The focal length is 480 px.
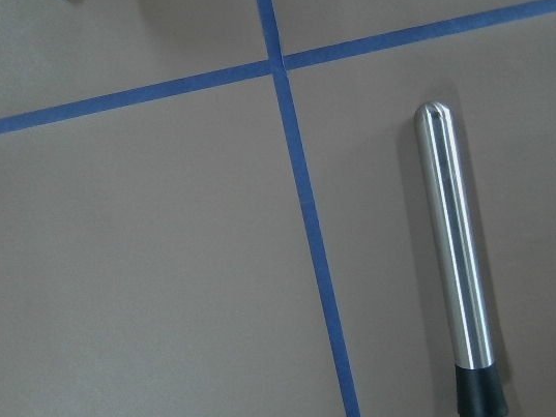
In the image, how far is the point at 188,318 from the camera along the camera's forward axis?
336 millimetres

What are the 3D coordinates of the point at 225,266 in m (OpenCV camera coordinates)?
(-0.036, 0.040, 0.331)

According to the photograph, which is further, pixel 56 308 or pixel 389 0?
pixel 56 308

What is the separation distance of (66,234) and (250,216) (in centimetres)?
12.6

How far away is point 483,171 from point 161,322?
0.794 feet

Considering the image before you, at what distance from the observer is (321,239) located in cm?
32.7

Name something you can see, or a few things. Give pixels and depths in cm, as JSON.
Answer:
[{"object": "muddler", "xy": [458, 266], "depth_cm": 30.9}]

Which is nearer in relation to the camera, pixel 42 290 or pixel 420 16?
pixel 420 16

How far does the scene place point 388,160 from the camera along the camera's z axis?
0.320m

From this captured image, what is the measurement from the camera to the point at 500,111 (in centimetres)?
31.3

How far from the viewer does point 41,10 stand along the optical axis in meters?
0.319

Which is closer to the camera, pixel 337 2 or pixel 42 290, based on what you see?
pixel 337 2

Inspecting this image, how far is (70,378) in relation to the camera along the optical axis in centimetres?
34.4

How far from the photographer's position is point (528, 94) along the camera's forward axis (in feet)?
1.021

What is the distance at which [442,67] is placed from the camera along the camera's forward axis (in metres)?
0.312

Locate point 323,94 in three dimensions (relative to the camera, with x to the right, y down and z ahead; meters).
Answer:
(0.030, -0.076, 0.317)

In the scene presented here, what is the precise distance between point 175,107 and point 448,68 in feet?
0.599

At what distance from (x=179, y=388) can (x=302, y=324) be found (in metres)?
0.097
